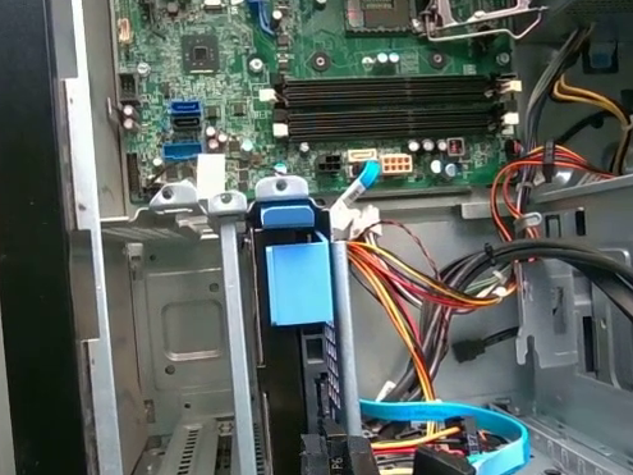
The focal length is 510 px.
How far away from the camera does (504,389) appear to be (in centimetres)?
33.6

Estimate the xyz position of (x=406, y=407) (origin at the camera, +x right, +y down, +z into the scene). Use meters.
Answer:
(0.038, 0.072, 0.213)

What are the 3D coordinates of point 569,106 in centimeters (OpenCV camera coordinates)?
(16.9, -8.7, 34.3)

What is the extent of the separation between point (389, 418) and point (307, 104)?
18.3cm

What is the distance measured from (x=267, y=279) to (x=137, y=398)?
160 mm

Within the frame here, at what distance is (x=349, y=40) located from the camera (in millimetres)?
315

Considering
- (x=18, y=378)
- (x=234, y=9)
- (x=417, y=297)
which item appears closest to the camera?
(x=18, y=378)

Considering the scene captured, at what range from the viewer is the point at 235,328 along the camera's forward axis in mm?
163

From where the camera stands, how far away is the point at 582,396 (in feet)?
0.93

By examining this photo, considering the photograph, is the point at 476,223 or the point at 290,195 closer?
the point at 290,195

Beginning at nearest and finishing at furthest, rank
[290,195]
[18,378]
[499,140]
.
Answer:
1. [18,378]
2. [290,195]
3. [499,140]

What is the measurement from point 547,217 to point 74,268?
0.27 meters

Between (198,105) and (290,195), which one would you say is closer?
(290,195)

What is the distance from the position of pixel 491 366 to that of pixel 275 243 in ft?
0.75

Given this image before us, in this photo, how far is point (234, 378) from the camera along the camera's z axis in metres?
0.16

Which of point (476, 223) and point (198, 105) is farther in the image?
point (476, 223)

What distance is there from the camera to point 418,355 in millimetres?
258

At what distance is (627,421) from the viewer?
9.84 inches

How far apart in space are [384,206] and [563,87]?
0.408ft

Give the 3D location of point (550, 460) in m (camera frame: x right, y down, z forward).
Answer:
(0.118, 0.113, 0.251)

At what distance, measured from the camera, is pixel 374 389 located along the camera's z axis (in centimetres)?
32.4

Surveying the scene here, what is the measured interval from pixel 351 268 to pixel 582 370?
0.14 meters

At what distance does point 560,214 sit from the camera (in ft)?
0.97
